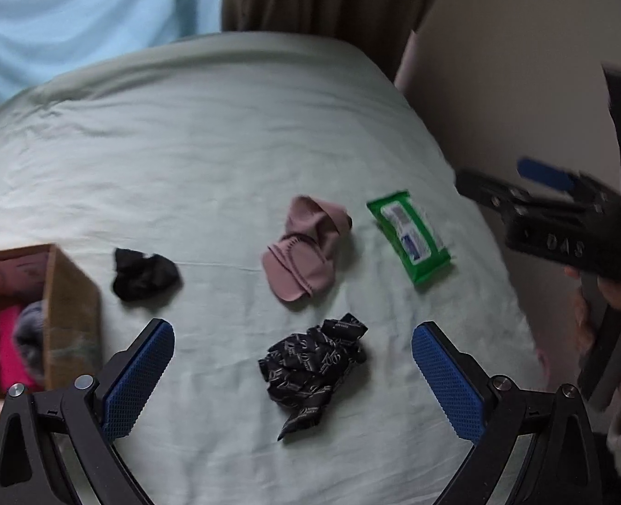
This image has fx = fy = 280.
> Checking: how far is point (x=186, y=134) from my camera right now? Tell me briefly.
Approximately 374 millimetres.
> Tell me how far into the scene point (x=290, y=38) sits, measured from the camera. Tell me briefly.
Somewhere near 506 millimetres.
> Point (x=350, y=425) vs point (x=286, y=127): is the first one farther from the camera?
No.
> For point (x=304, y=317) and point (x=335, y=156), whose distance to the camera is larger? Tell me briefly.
Looks like point (x=335, y=156).
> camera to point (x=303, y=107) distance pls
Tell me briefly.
Roughly 442 millimetres from the viewpoint.
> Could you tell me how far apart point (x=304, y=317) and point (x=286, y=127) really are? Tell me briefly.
Straight line: 290 millimetres.
